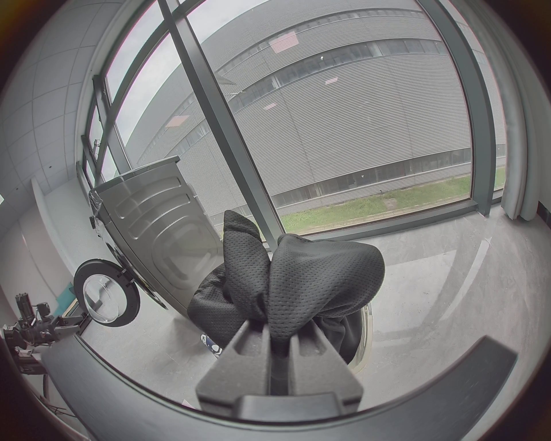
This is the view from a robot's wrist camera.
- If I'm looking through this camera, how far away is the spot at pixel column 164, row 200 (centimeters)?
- Roughly 50.6 centimetres.
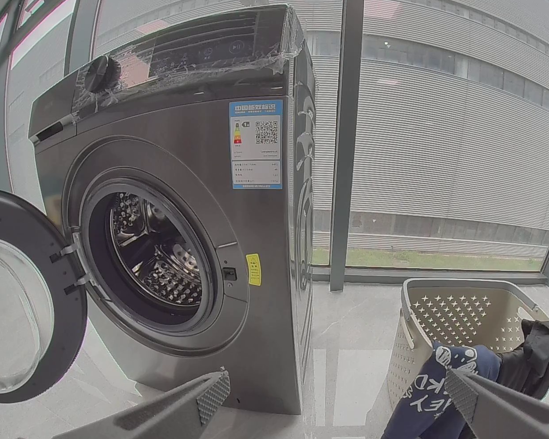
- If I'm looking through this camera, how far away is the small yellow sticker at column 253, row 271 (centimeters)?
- Roughly 34.8 centimetres.
